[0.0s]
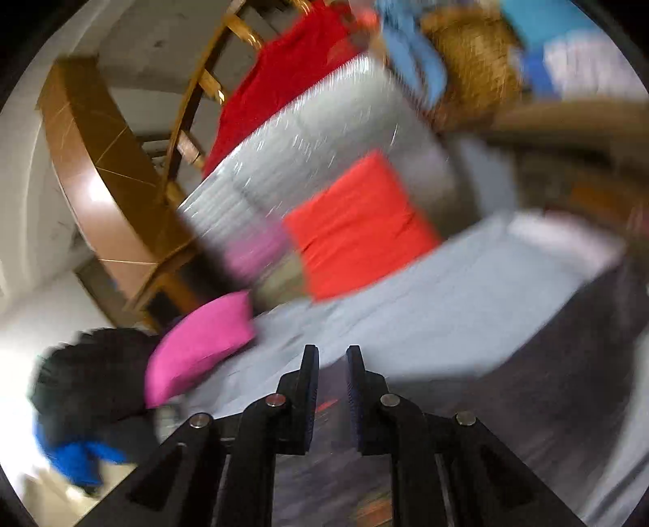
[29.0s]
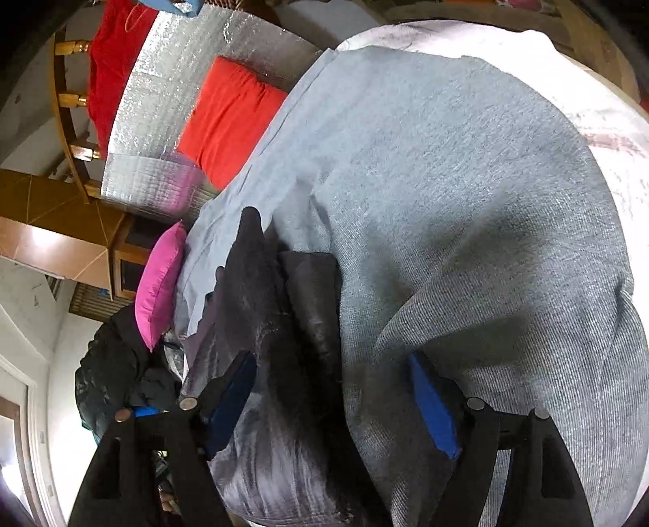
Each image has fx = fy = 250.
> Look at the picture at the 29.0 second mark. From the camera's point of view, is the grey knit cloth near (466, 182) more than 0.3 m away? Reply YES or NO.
NO
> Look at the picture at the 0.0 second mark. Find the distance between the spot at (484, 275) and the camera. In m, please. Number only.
0.404
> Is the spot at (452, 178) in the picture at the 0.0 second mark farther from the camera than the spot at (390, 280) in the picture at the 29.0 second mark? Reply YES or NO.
YES
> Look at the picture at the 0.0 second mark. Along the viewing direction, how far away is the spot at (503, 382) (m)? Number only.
0.204
